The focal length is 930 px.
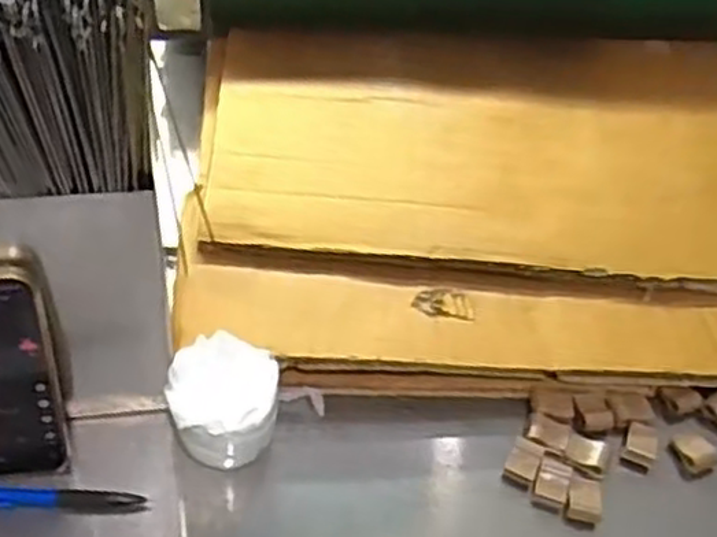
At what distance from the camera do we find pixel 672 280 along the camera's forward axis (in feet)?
2.245

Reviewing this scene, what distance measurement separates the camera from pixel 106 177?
44.5 centimetres

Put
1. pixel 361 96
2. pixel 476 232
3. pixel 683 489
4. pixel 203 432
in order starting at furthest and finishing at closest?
pixel 361 96, pixel 476 232, pixel 683 489, pixel 203 432

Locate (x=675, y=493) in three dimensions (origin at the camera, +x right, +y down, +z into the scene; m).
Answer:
(0.206, 0.147, 0.614)

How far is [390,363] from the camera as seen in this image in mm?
618

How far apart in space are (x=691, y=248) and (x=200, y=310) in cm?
36.3

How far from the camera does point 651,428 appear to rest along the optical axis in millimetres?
638

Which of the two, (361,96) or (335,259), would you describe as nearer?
(335,259)

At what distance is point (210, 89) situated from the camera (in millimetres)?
778

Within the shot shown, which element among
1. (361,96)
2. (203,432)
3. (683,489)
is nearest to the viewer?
(203,432)

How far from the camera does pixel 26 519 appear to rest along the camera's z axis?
22.01 inches

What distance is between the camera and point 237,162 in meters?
0.697

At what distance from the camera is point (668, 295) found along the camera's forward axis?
0.684 m

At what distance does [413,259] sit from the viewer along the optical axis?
0.672 metres

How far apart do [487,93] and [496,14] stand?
0.322 feet

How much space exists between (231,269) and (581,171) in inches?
11.47

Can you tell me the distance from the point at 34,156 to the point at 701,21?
25.98 inches

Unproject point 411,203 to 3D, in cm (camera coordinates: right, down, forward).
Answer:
(4.0, -4.9, 70.0)

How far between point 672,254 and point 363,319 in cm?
24.0

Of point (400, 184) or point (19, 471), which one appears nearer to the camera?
point (19, 471)

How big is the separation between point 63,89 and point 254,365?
0.232 metres

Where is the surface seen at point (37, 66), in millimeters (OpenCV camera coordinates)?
(-133, -84, 378)
